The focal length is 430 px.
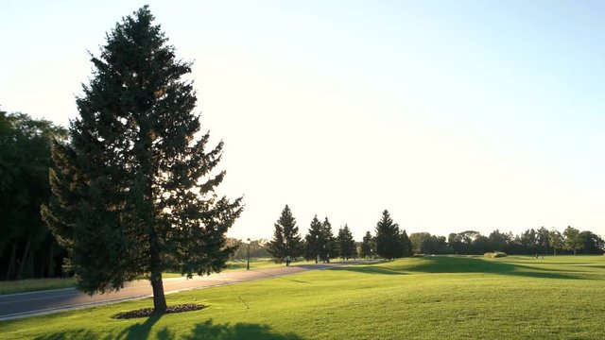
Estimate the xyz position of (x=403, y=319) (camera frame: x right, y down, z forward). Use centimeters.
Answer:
(258, 384, 1101)

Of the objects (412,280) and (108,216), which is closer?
(108,216)

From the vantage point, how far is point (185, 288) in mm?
30656

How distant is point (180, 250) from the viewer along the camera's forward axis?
688 inches

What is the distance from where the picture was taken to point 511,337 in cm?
886

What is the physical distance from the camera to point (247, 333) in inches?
444

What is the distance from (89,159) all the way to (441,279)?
18491 mm

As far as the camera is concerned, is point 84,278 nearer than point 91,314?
Yes

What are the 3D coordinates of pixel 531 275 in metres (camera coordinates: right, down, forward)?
(15.05, 6.92, 28.22)

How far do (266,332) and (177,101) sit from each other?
10700 mm

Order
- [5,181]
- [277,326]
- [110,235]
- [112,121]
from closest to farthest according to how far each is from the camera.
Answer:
1. [277,326]
2. [110,235]
3. [112,121]
4. [5,181]

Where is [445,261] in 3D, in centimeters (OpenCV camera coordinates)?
(1508, 960, 4525)

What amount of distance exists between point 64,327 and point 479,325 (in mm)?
13806

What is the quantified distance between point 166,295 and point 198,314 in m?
11.0

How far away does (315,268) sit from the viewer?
175 feet

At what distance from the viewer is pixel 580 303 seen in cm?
1138

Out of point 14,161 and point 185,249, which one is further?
point 14,161

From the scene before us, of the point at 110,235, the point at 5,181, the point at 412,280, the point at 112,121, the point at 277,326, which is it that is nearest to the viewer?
the point at 277,326

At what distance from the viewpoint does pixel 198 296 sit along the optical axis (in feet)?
79.1

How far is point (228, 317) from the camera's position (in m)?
14.4

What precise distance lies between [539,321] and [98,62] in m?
17.8

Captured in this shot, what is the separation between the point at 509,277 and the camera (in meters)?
24.2

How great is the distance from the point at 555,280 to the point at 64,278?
43692mm
